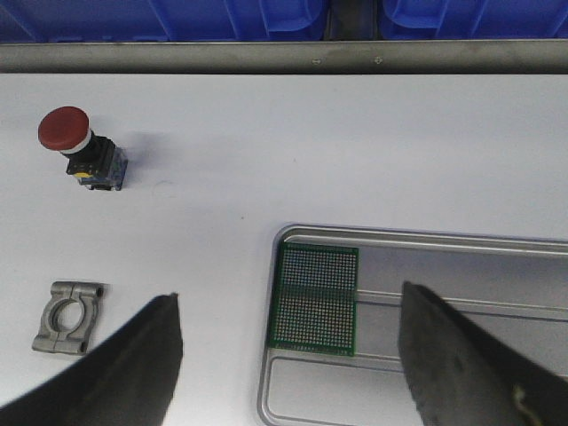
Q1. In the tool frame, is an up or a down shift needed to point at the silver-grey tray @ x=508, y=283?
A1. Down.

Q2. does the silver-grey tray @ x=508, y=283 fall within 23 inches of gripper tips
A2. Yes.

